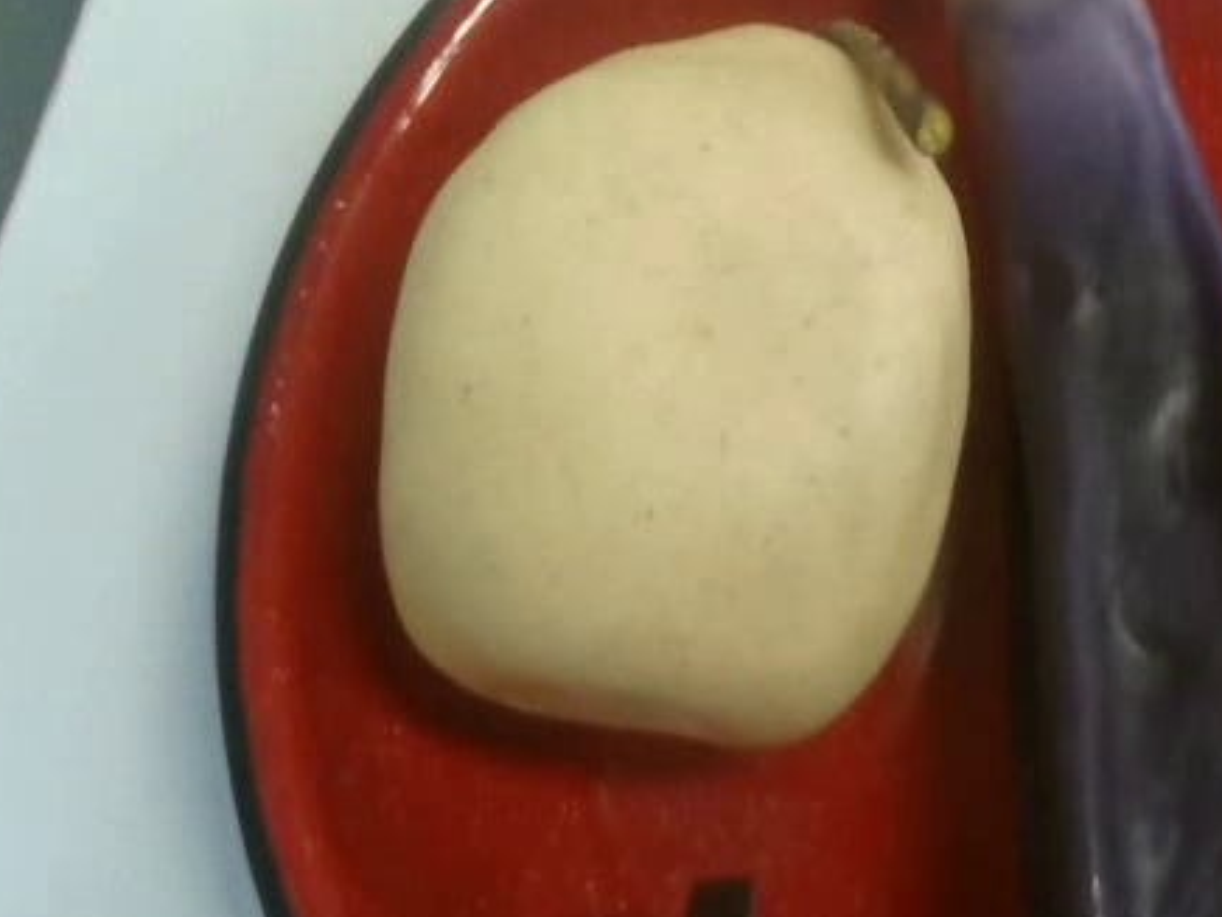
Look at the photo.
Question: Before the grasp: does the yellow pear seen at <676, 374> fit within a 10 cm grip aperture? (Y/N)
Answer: Y

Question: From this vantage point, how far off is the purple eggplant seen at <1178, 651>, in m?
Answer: roughly 0.196 m

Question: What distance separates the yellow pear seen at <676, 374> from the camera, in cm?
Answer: roughly 17.4 cm

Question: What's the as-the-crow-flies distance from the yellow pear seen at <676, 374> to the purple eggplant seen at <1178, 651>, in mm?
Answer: roughly 67 mm

